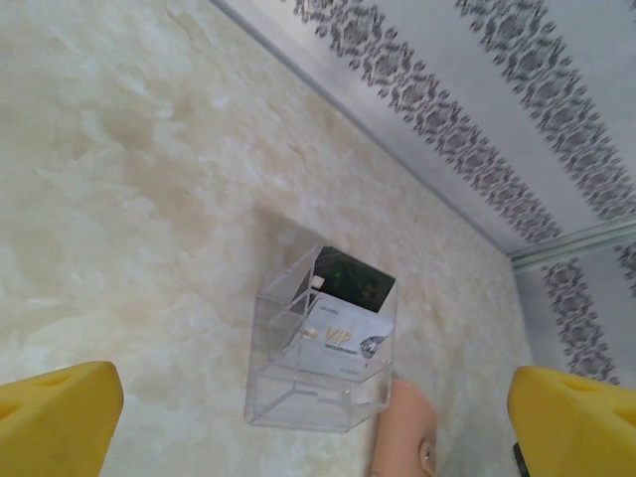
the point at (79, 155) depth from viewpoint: 25 cm
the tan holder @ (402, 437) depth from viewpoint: 34 cm
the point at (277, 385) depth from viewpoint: 29 cm
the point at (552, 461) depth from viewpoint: 8 cm
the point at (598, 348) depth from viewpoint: 71 cm
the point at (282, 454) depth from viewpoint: 28 cm
